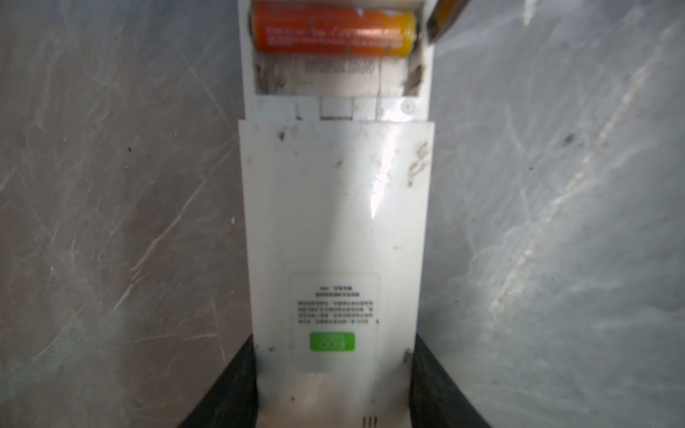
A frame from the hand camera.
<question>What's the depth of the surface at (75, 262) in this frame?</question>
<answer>Around 165 mm</answer>
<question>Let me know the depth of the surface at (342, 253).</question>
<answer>Around 74 mm</answer>
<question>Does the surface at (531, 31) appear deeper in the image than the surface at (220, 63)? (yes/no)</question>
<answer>No</answer>
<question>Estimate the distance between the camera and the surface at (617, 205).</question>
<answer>Around 67 mm</answer>
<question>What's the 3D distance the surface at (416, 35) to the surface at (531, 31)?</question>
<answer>Around 31 mm</answer>
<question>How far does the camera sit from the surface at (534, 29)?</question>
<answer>Around 65 mm</answer>
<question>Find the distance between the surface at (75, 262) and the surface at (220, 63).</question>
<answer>Around 173 mm</answer>
